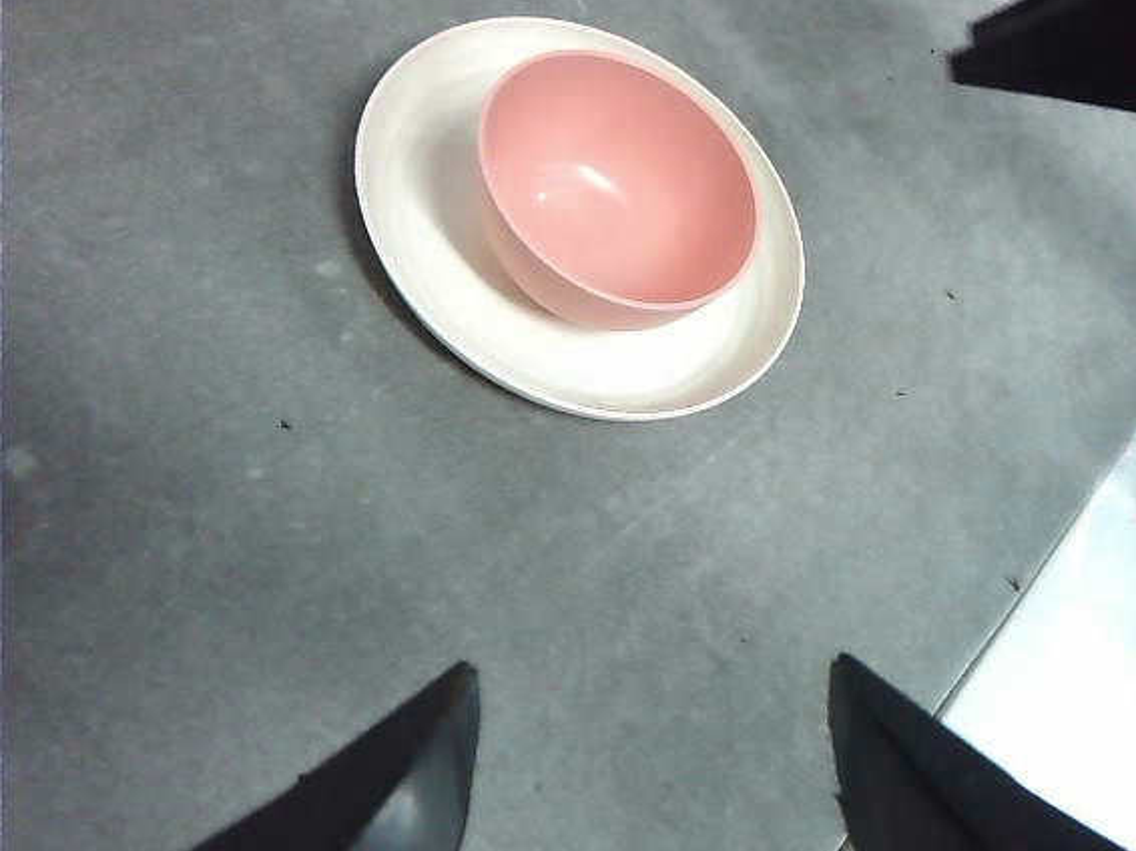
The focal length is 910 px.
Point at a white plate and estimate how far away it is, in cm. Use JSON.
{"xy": [685, 366], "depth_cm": 40.6}
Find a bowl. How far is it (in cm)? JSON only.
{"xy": [623, 205], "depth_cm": 42.3}
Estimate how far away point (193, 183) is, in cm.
35.0
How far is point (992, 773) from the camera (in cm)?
9.0
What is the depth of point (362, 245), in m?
0.37
